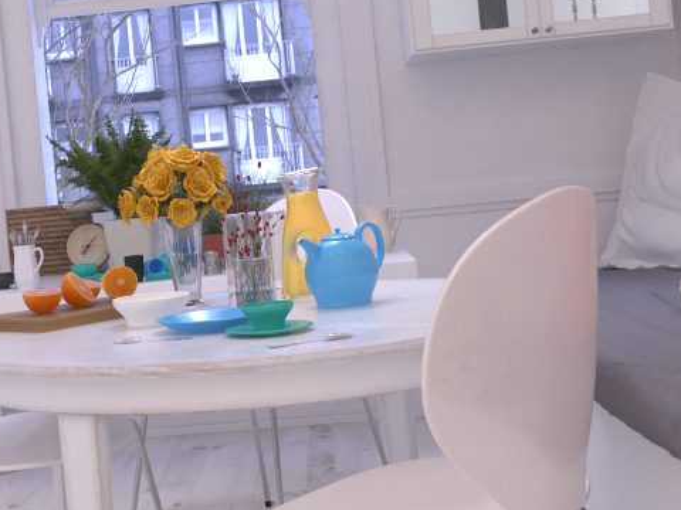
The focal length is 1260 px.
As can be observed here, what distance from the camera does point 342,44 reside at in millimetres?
4461

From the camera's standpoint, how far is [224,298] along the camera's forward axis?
9.04 ft

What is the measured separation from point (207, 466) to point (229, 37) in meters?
4.32

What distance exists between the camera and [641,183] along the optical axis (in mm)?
4188

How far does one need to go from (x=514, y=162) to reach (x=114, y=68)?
3.94 meters

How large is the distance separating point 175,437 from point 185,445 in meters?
0.16

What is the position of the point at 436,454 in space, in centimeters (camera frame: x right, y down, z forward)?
(28, 60, 391)

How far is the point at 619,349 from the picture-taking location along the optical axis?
258 cm

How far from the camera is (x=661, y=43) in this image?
4.47 meters

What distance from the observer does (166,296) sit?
7.97ft

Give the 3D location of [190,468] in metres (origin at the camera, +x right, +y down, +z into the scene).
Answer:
(-0.47, 0.67, 3.95)

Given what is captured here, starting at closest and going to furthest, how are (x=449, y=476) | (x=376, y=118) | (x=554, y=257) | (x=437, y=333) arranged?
(x=437, y=333)
(x=554, y=257)
(x=449, y=476)
(x=376, y=118)

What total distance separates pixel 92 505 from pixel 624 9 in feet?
9.05

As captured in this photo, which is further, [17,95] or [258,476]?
[17,95]

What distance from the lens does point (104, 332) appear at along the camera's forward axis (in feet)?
7.52

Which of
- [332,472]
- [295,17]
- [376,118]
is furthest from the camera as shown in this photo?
[295,17]

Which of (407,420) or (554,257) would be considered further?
(407,420)

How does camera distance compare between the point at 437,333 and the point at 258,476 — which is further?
the point at 258,476

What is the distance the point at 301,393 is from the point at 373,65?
275 centimetres

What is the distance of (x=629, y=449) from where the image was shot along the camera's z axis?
2452 millimetres

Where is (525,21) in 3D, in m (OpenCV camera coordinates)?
(0.59, -0.75, 4.07)

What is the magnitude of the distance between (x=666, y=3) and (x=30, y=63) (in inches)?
86.5

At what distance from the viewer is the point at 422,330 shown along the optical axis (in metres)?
1.96
